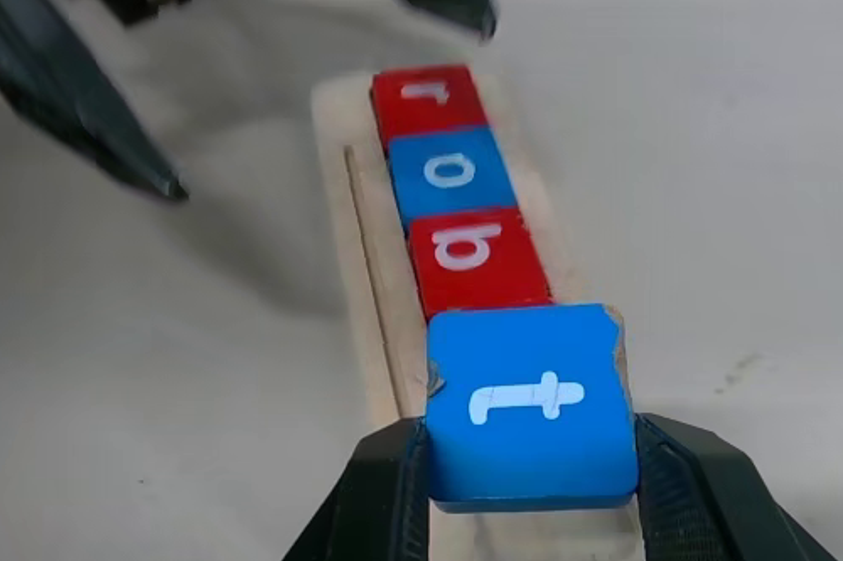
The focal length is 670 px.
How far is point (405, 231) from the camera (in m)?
0.178
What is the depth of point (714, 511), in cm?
7.0
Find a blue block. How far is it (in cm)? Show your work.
Pixel: (528, 416)
Edges: (426, 413), (628, 404)
Size in pixels = √((628 − 426)² + (413 − 404)²) = 202 px
True size ≈ 3.0 cm
Depth = focal length × true size / size in pixels = 670 × 3.0 / 202 = 10.0 cm
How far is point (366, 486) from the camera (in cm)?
7.5
